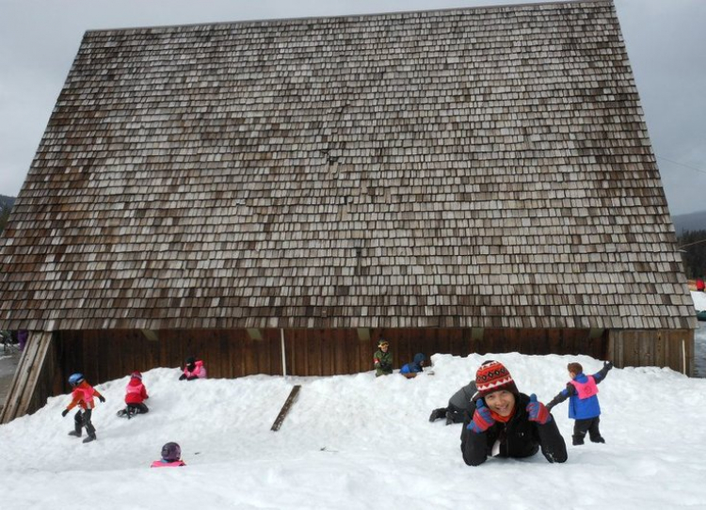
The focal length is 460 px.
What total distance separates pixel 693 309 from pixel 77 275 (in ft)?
41.0

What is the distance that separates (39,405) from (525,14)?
48.7 ft

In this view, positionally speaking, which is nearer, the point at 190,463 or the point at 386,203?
the point at 190,463

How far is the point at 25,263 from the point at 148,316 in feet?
11.0

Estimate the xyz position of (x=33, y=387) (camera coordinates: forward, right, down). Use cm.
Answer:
(930, -648, 268)

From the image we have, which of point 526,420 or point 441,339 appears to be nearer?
point 526,420

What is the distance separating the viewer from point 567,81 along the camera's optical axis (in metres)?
11.1

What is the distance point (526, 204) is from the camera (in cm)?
995

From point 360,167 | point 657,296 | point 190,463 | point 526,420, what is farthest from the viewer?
point 360,167

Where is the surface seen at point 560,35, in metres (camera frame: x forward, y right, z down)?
(11.77, 5.33, -5.64)

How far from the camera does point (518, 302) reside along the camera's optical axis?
899 cm

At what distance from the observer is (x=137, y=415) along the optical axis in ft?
27.6

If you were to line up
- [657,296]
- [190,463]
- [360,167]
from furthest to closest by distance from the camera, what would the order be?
[360,167] > [657,296] > [190,463]

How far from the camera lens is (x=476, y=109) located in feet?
36.2

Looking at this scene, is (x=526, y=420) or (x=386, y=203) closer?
(x=526, y=420)

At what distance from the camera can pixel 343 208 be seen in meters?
10.3

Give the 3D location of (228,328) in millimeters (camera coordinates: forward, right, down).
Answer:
(9594, -2608, 1545)

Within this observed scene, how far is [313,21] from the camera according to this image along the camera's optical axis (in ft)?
42.4

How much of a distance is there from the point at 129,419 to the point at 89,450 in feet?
2.79

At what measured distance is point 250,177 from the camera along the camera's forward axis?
10812 millimetres

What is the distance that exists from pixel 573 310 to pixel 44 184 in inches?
481

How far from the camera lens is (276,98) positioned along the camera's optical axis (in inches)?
465

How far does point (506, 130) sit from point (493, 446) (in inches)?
333
